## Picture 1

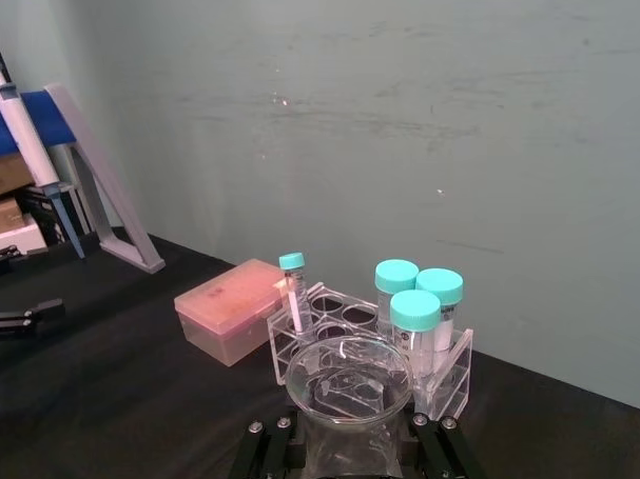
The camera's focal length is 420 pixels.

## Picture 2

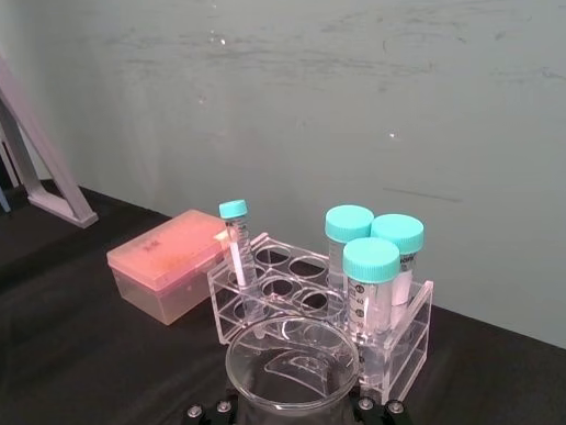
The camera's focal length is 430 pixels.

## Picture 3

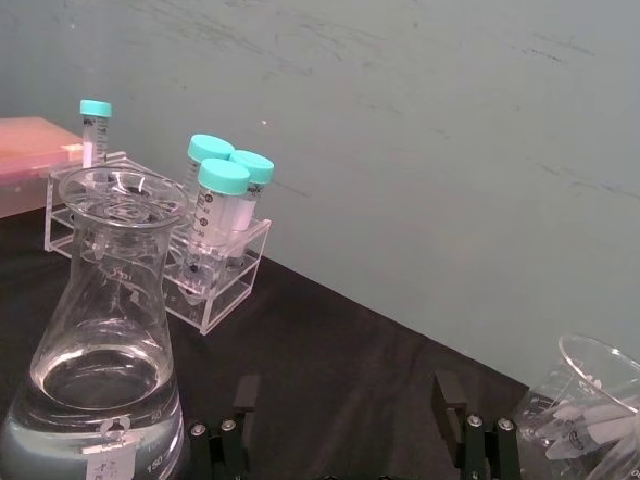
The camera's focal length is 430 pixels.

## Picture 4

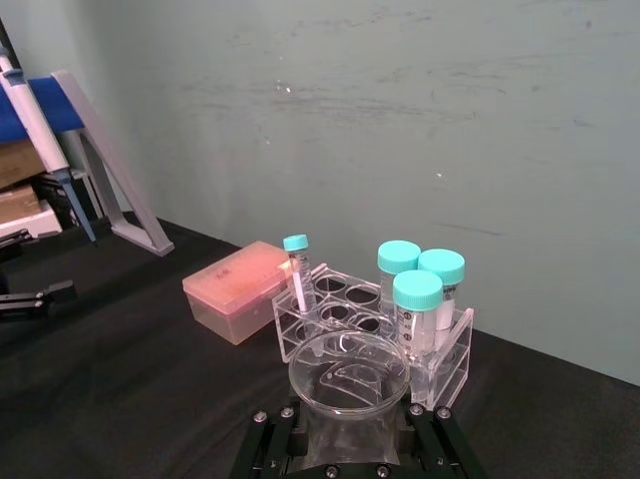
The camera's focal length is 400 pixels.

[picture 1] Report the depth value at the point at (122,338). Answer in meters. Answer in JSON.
{"value_m": 0.48}
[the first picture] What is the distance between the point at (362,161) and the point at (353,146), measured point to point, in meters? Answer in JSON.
{"value_m": 0.03}
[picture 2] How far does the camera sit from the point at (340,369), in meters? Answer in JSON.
{"value_m": 0.14}
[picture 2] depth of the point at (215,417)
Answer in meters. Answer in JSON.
{"value_m": 0.13}
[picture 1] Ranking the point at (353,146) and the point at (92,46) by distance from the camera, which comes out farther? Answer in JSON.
{"value": "point at (92,46)"}
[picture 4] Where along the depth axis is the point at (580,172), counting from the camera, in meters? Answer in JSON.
{"value_m": 0.53}
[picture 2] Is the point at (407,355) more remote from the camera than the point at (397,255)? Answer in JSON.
{"value": true}
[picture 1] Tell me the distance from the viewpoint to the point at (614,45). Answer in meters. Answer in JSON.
{"value_m": 0.47}
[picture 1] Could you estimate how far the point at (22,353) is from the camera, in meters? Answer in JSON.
{"value_m": 0.47}
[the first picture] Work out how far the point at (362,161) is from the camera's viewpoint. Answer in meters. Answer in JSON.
{"value_m": 0.75}
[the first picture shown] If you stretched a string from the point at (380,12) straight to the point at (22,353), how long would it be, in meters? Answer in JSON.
{"value_m": 0.66}
